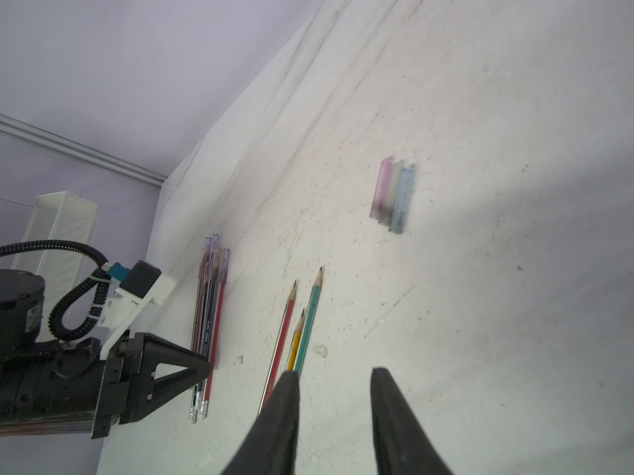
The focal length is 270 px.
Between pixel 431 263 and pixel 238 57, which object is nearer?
pixel 431 263

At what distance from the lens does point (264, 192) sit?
36.6 centimetres

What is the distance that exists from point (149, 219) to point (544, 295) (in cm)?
92.9

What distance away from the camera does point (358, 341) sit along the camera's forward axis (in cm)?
20.4

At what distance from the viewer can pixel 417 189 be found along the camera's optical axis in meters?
0.196

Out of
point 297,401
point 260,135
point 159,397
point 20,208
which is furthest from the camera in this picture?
point 20,208

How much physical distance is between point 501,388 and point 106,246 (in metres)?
0.894

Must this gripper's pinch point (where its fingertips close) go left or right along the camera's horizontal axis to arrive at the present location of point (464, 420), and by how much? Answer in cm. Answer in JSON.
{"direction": "right", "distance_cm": 7.5}

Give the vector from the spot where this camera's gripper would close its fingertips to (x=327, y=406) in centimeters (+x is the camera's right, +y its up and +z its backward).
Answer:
(0.3, -7.4, -11.5)

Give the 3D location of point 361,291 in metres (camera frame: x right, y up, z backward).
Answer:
(0.037, -0.040, -0.212)

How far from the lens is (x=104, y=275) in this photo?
0.956 feet

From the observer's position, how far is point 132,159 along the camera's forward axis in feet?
2.579

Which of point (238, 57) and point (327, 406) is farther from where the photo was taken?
point (238, 57)

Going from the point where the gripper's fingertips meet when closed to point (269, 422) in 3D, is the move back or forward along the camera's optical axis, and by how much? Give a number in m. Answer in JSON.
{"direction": "back", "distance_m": 0.024}

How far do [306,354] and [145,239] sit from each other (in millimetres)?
750

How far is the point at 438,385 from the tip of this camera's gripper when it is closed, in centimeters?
9.6

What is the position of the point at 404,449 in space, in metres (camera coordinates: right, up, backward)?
(0.020, -0.045, -0.061)

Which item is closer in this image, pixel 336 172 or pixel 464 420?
pixel 464 420

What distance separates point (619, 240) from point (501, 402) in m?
0.091

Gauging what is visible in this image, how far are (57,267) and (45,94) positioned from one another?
1.130ft

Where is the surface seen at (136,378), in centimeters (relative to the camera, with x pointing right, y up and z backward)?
(-17.9, -13.1, -28.0)

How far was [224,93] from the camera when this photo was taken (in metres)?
0.565

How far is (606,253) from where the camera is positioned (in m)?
0.117

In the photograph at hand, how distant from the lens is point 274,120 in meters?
0.392

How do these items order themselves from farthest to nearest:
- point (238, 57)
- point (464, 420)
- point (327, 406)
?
point (238, 57)
point (327, 406)
point (464, 420)

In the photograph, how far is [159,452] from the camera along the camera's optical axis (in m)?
0.409

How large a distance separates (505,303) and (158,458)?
1.644ft
